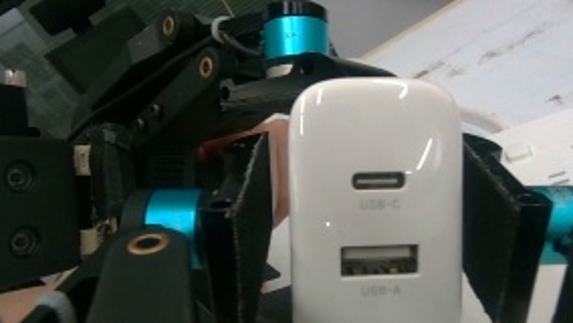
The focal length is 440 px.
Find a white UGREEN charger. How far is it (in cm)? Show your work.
Location: (374, 126)
Opposite edges: (291, 226), (461, 226)
Span in the image = 461 - 291 = 170 px
True span ≈ 3.3 cm
Depth = focal length * true span / span in the image = 440 * 3.3 / 170 = 8.5 cm
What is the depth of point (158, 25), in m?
0.123
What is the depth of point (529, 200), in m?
0.079
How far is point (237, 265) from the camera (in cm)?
8.3
